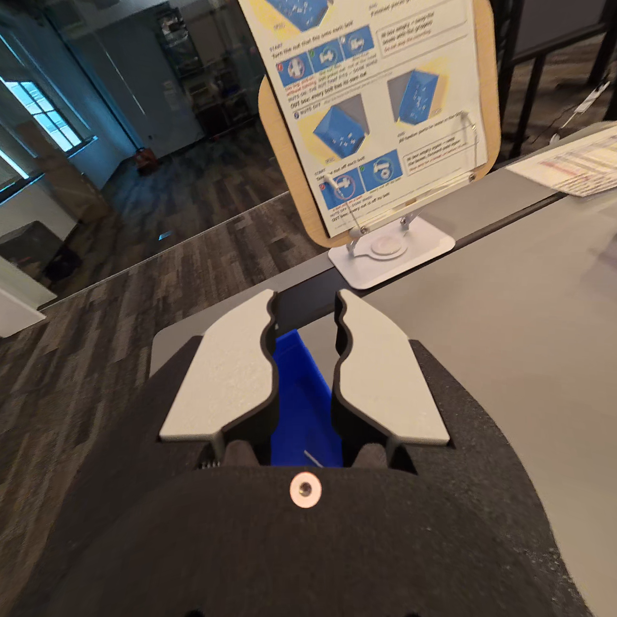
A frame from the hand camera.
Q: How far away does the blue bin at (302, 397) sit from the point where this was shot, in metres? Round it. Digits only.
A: 0.39
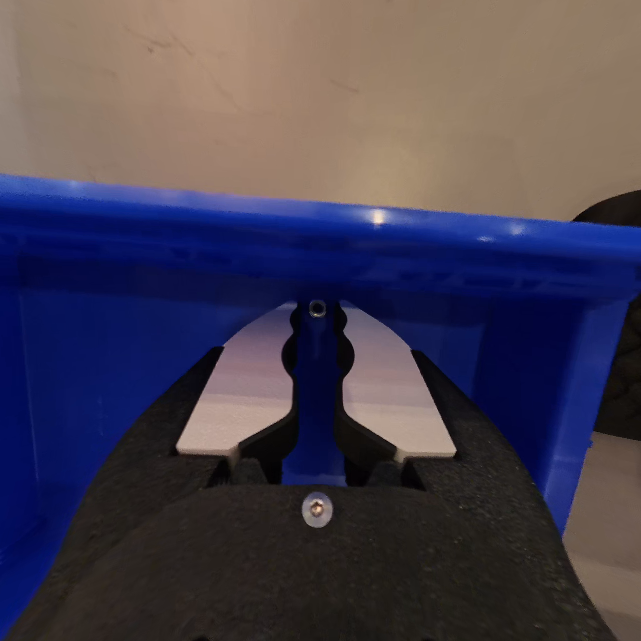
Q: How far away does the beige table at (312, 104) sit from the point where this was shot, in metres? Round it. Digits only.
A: 0.13
